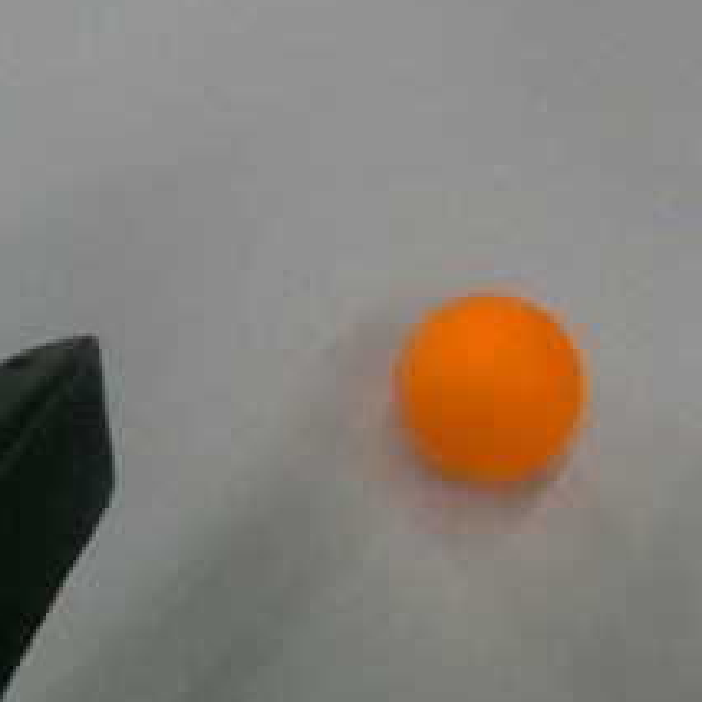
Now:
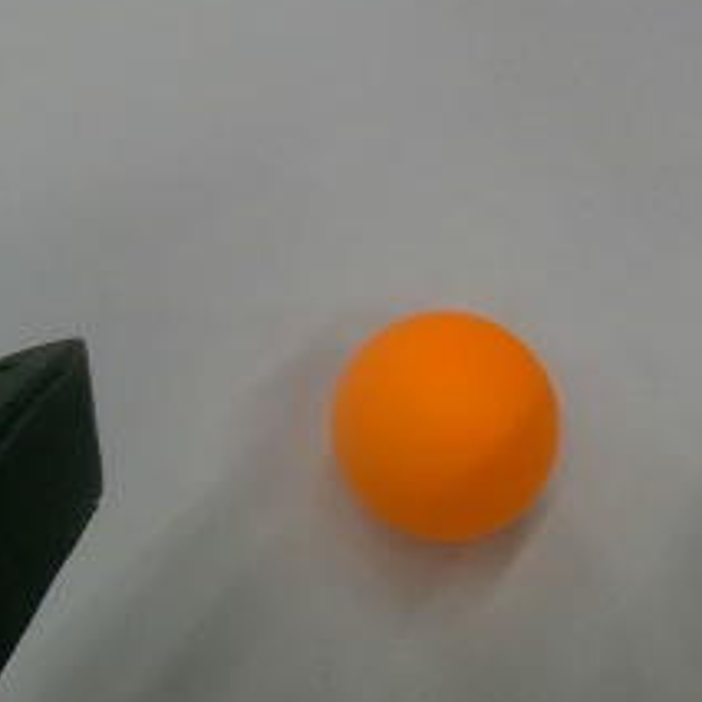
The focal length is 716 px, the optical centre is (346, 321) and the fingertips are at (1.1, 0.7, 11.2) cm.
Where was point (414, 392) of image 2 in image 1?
[464, 361]
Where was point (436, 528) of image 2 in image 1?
[476, 474]
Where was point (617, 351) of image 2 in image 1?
[631, 335]
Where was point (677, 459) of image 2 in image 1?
[679, 428]
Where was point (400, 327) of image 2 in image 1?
[453, 308]
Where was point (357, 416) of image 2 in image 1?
[412, 385]
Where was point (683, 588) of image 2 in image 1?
[680, 535]
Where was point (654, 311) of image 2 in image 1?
[664, 302]
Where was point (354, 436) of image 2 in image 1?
[411, 398]
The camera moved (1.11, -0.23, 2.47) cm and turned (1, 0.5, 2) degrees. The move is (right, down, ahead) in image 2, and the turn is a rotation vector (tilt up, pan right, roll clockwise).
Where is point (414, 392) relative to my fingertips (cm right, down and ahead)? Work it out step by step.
Match in image 1: (464, 361)
Lens distortion: small
Without the rotation = (464, 361) rotated by (-1, -0.5, -2) degrees = (459, 369)
Disparity in x = 459 - 414 = 45 px
Pixels from centre = 459 - 346 = 113 px
Depth = (focal length * move right - pixels from centre * move ahead) / disparity = (716 * 1.11 - 113 * 2.47) / 45 = (794.76 - 279.11) / 45 = 515.65 / 45 = 11.5 cm
Right of the camera = (x - centre x) * depth / focal length = (414 - 346) * 11.5 / 716 = 1.1 cm
Down from the camera = (y - centre y) * depth / focal length = (392 - 321) * 11.5 / 716 = 1.1 cm
From the fingertips = (right, down, depth) - fingertips = (1.1, 1.1, 11.5) - (1.1, 0.7, 11.2) = (0.0, 0.4, 0.3) cm
Between the fingers? yes
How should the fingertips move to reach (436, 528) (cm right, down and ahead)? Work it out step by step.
Match in image 1: (476, 474)
Lens distortion: small
Without the rotation = (476, 474) rotated by (-1, -0.5, -2) degrees = (476, 482)
Disparity in y = 482 - 528 = -46 px
Pixels from centre = 482 - 321 = 161 px
Depth = (focal length * move down - pixels from centre * move ahead) / disparity = (716 * (-0.23) - 161 * 2.47) / (-46) = (-164.68 - 397.67) / (-46) = -562.35 / (-46) = 12.2 cm
Right of the camera = (x - centre x) * depth / focal length = (436 - 346) * 12.2 / 716 = 1.5 cm
Down from the camera = (y - centre y) * depth / focal length = (528 - 321) * 12.2 / 716 = 3.5 cm
From the fingertips = (right, down, depth) - fingertips = (1.5, 3.5, 12.2) - (1.1, 0.7, 11.2) = (0.4, 2.8, 1.0) cm
Between the fingers? no
